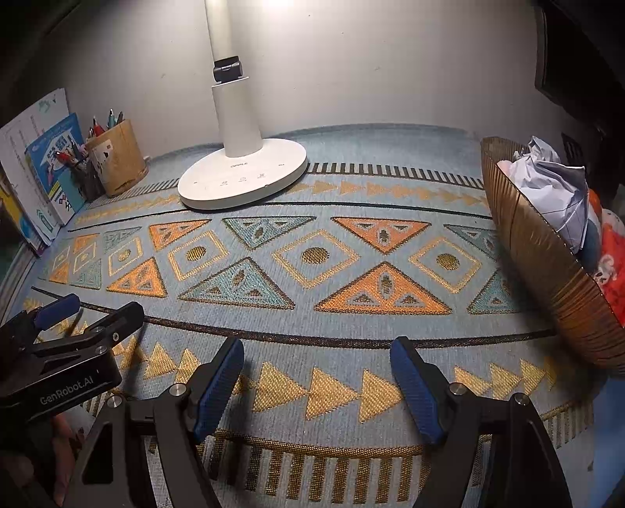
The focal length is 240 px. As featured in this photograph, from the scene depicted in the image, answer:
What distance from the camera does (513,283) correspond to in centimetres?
14.5

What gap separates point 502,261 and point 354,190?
15.5cm

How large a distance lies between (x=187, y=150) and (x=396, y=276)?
0.396m

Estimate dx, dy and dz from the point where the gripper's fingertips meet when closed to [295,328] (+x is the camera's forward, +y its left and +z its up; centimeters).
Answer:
(0.9, 1.3, 0.6)

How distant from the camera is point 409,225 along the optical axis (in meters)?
0.189

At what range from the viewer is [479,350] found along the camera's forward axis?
11.7cm

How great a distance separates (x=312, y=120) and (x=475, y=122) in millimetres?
247

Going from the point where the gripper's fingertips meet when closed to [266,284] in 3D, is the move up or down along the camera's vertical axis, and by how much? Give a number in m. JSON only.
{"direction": "up", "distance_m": 0.031}

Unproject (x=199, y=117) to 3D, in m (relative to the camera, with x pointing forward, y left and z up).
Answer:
(0.288, 0.184, 0.253)

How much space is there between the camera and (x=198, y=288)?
0.161 metres

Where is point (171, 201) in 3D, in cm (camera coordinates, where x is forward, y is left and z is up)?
(24.6, 17.6, 9.2)

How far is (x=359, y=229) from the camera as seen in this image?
18.8 centimetres

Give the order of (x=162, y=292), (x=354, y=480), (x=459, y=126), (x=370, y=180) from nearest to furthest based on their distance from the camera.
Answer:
(x=354, y=480)
(x=162, y=292)
(x=370, y=180)
(x=459, y=126)

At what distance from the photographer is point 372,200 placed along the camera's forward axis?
214 mm

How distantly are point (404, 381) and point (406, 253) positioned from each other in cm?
10.3

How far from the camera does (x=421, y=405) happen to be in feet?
0.243

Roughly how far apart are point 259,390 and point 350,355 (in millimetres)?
53

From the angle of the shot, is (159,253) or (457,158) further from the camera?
(457,158)

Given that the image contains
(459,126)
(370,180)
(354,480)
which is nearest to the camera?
(354,480)

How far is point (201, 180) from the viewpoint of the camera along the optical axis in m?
0.234

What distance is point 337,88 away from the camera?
0.820 feet

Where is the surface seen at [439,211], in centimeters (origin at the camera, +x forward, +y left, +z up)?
(20.1, -11.8, 6.2)

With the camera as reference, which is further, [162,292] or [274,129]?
[274,129]

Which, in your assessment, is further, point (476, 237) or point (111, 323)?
point (476, 237)

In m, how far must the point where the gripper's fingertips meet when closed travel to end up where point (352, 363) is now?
0.022

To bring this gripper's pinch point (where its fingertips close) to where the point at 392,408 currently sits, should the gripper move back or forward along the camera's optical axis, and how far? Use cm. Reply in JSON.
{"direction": "back", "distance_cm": 2.4}

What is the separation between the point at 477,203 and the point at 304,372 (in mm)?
242
